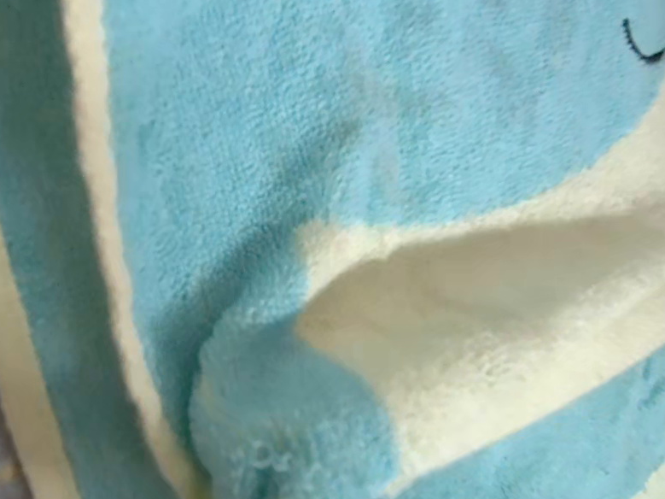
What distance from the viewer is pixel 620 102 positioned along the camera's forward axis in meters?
0.18

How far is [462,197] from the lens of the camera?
0.14 metres

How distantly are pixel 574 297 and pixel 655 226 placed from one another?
0.06 meters

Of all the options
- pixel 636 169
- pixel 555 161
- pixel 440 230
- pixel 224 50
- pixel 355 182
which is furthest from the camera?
pixel 636 169

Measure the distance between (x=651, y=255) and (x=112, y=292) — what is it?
16.1cm

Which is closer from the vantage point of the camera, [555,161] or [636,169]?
[555,161]

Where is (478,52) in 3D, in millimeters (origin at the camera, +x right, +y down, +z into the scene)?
(32, -42, 134)

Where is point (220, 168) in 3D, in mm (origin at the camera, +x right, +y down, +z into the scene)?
(-19, -13, 96)

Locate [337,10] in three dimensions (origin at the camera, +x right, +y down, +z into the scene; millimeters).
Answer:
(0, -41, 105)

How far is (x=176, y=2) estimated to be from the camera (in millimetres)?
86

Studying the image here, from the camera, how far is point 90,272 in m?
0.09

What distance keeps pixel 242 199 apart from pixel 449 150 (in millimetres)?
54

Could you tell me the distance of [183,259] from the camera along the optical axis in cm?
9.8

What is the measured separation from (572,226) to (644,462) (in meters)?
0.12

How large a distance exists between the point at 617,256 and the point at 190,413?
5.11 inches

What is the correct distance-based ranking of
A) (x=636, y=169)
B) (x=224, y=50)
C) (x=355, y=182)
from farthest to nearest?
1. (x=636, y=169)
2. (x=355, y=182)
3. (x=224, y=50)

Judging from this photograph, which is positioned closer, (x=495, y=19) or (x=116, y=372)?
(x=116, y=372)

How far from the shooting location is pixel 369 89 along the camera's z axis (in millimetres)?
113

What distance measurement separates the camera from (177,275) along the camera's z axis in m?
0.10

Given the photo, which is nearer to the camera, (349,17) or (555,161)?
(349,17)

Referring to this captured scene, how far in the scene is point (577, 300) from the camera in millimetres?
151

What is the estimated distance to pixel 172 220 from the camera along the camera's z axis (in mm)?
95
